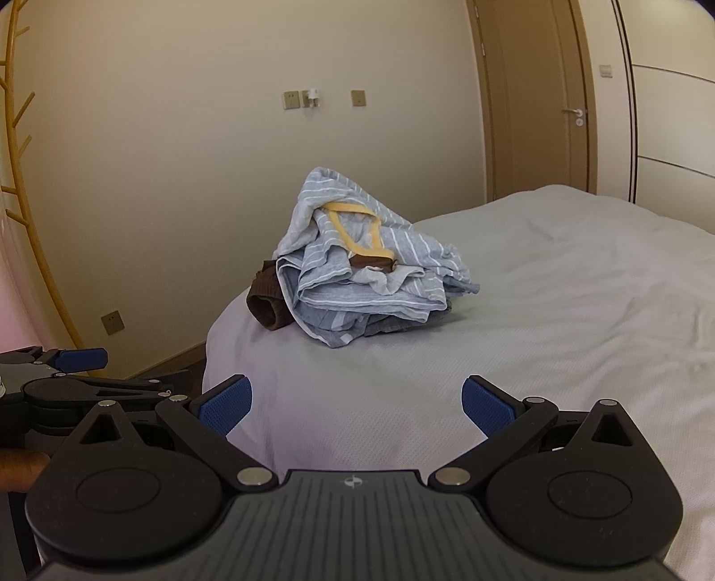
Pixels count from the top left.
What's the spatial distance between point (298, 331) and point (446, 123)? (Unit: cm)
206.5 centimeters

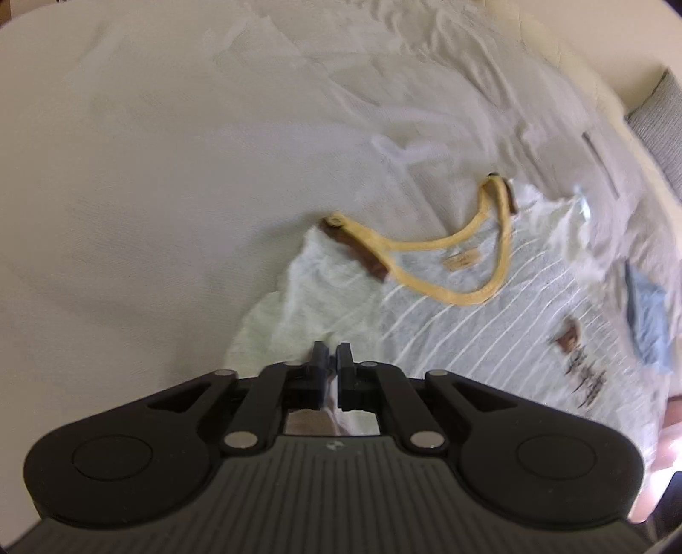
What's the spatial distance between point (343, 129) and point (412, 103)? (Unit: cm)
15.2 centimeters

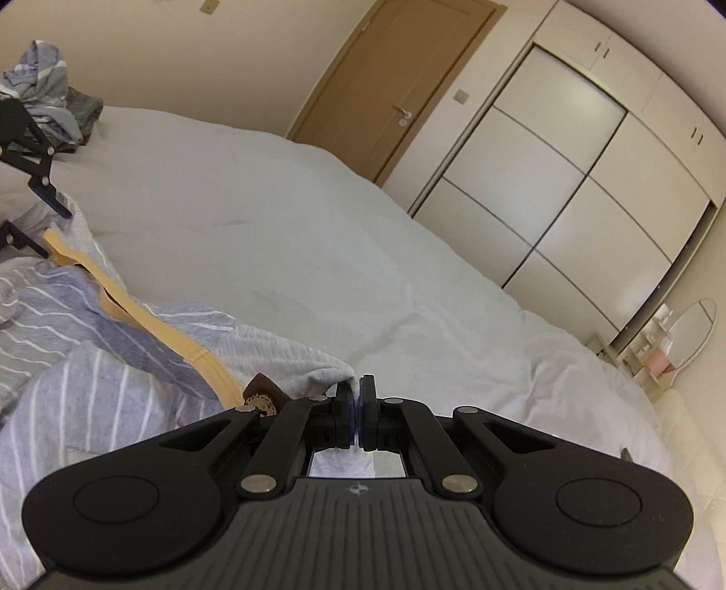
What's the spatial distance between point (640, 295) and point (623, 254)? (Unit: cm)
32.4 centimeters

